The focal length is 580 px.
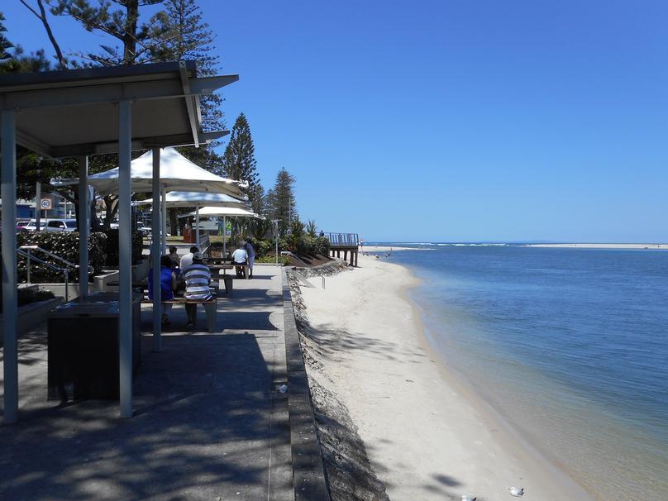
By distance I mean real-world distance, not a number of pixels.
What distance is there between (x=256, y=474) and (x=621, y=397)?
8278 mm

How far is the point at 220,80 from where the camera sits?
4.20 metres

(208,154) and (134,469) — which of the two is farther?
(208,154)

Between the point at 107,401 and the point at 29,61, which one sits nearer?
the point at 107,401

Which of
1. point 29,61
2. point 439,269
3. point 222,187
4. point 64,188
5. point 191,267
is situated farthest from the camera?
point 439,269

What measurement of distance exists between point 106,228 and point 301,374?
1173 cm

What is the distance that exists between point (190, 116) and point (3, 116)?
4.73 feet

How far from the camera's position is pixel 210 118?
119 feet

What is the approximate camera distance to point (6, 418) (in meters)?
4.04

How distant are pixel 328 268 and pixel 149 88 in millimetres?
28534

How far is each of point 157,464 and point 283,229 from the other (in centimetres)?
4293

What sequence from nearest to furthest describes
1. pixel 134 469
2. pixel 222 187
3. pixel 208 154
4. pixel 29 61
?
pixel 134 469, pixel 222 187, pixel 29 61, pixel 208 154

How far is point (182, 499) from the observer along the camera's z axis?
2999mm

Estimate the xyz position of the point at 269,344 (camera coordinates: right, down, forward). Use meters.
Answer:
(-0.75, 1.09, 6.68)

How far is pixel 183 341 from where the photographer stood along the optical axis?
6.70 meters

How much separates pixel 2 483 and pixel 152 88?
268cm

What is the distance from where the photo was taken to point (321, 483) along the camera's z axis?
3.09m

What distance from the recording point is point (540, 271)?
5017cm

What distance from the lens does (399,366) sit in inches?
402

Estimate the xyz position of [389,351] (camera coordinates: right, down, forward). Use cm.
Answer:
(112, 204, 1161)

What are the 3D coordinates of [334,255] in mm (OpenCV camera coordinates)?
(35, 464, 48469)

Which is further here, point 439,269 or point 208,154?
point 439,269

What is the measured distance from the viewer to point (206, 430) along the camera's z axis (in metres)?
3.95
